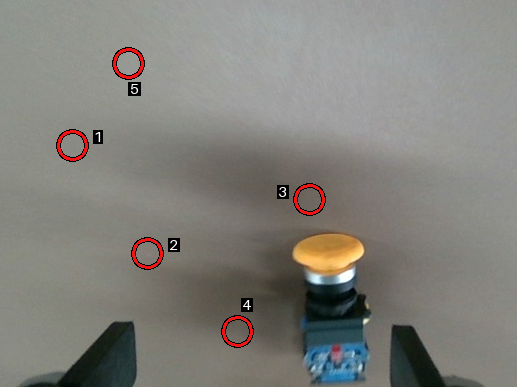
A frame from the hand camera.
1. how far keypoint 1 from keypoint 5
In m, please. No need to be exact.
about 0.06 m
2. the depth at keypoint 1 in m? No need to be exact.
about 0.26 m
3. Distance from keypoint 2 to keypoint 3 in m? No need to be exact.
about 0.10 m
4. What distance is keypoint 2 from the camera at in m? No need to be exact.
about 0.27 m
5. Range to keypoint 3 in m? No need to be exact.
about 0.25 m
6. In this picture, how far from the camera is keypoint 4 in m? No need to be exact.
about 0.27 m
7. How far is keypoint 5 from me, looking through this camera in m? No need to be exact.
about 0.25 m
